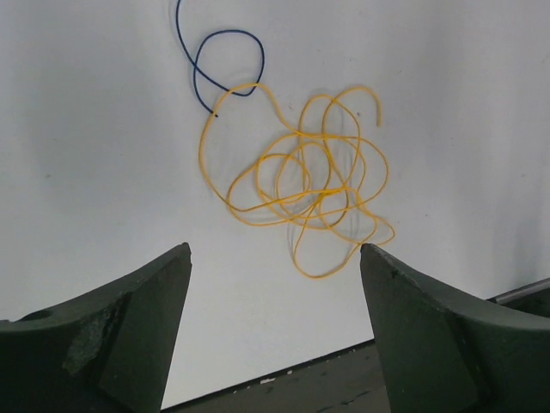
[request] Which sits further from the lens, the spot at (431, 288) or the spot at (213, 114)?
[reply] The spot at (213, 114).
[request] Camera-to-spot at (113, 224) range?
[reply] 25.2 centimetres.
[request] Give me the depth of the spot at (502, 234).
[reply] 43.4 centimetres.
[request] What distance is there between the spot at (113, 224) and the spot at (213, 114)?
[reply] 11.3 centimetres.
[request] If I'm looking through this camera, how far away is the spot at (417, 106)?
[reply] 33.8 centimetres.
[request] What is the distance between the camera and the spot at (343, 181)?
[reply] 32.2 centimetres.
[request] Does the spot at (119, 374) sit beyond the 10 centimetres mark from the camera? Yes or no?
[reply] No.
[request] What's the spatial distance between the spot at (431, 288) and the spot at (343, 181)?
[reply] 23.6 centimetres.
